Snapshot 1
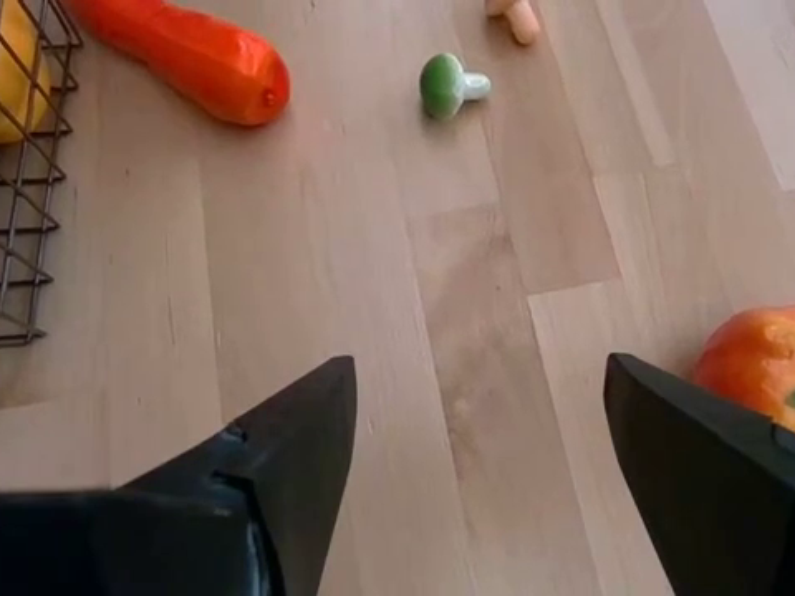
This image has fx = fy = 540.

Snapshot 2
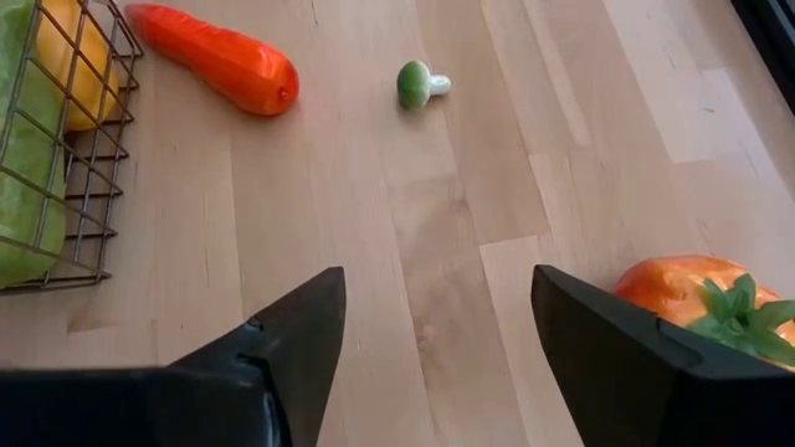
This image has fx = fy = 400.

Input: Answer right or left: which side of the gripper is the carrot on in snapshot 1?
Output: left
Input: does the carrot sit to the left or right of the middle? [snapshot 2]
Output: left
